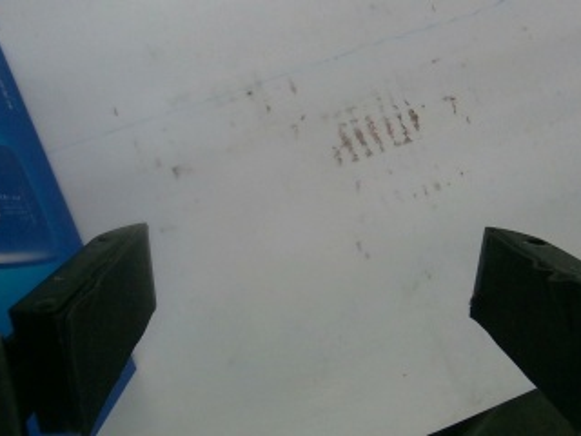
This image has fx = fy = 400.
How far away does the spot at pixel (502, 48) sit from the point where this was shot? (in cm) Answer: 31.3
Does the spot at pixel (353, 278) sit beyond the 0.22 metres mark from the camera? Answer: Yes
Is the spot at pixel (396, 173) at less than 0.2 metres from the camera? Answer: No
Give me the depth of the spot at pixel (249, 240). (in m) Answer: 0.286
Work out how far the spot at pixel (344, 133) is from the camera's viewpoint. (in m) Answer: 0.294
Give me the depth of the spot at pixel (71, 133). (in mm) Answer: 263
